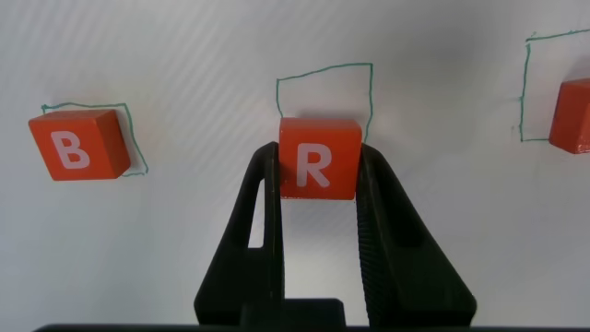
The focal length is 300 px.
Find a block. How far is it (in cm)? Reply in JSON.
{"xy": [78, 137], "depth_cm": 12.7}
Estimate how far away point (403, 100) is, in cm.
13.4
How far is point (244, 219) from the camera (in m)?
0.089
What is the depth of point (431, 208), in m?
0.158
